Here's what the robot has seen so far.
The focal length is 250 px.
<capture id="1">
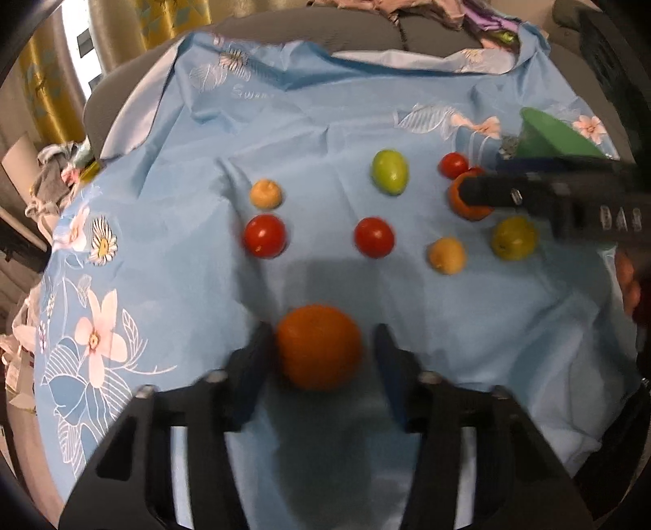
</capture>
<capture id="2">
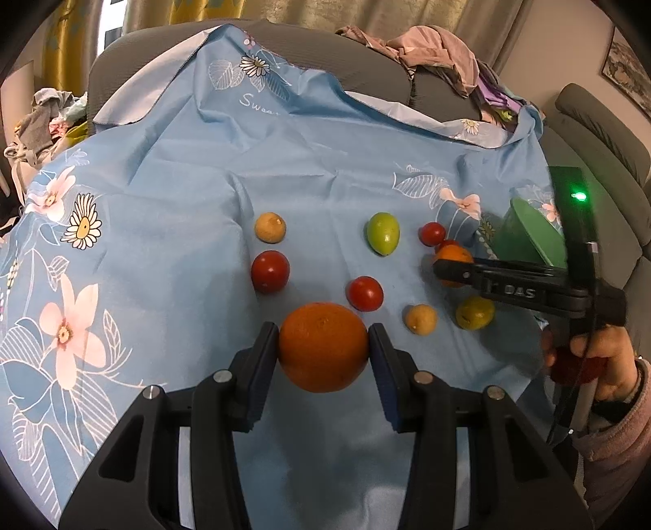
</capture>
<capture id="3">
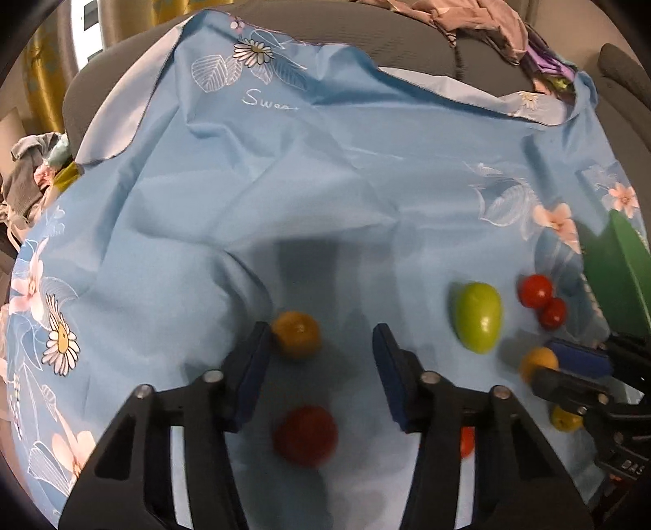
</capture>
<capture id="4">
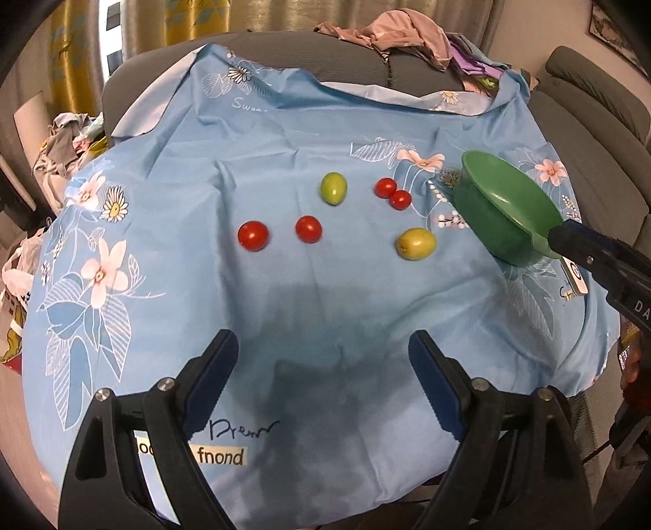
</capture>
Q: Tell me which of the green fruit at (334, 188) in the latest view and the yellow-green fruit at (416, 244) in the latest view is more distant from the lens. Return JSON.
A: {"estimate": "green fruit"}
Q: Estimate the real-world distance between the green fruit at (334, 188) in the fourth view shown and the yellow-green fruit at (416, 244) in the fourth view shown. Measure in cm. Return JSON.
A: {"estimate_cm": 11.7}
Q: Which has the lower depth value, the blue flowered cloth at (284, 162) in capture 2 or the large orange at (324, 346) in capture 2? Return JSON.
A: {"estimate": "large orange"}
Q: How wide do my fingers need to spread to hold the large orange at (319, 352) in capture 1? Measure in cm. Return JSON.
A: {"estimate_cm": 3.8}
